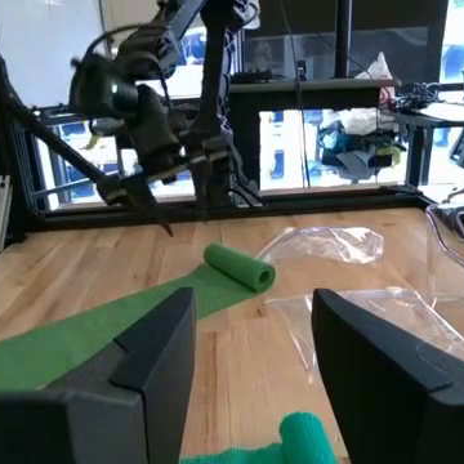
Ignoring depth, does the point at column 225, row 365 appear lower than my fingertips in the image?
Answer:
yes
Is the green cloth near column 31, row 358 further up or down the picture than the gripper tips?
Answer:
down
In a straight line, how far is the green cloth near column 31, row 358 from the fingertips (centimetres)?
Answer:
36.3
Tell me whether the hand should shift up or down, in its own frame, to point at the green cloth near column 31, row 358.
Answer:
down
